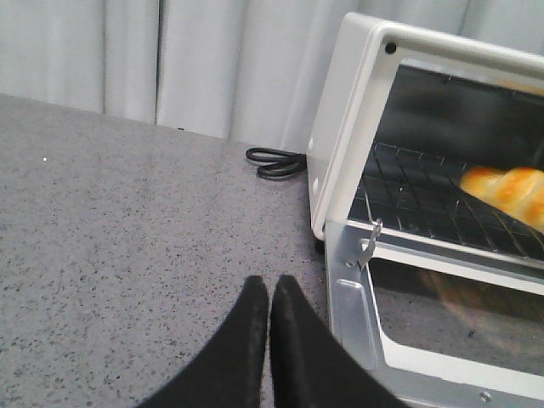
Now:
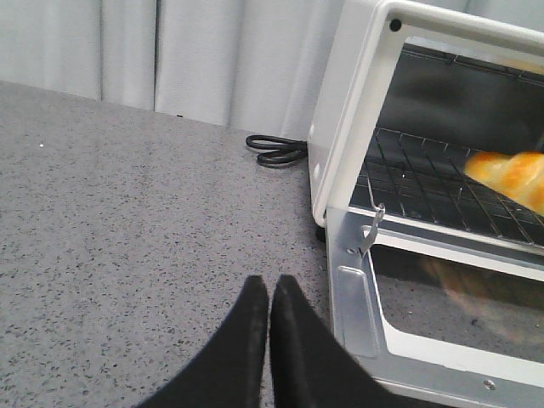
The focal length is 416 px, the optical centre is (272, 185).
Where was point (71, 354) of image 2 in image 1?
[75, 366]
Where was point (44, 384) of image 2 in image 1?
[49, 395]
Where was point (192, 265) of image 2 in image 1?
[193, 278]
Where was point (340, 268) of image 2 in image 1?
[339, 281]
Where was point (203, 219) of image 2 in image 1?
[204, 232]
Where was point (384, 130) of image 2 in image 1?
[382, 145]
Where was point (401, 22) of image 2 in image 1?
[396, 45]
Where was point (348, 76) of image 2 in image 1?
[346, 93]
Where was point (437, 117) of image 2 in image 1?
[433, 132]
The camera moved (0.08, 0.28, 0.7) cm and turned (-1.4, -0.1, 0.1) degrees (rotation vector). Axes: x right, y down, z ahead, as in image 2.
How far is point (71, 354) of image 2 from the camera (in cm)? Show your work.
In image 1: (75, 366)
Lens distortion: small
Without the rotation = (75, 366) rotated by (1.4, 0.1, -0.1) degrees = (78, 354)
Disparity in x = 78 - 71 = 7 px, too small to triangulate
Estimated depth ≈ 22.9 cm
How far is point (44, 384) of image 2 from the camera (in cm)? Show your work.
In image 1: (49, 395)
Lens distortion: small
Without the rotation = (49, 395) rotated by (1.4, 0.1, -0.1) degrees = (53, 383)
Disparity in x = 53 - 44 = 9 px, too small to triangulate
Estimated depth ≈ 21.1 cm
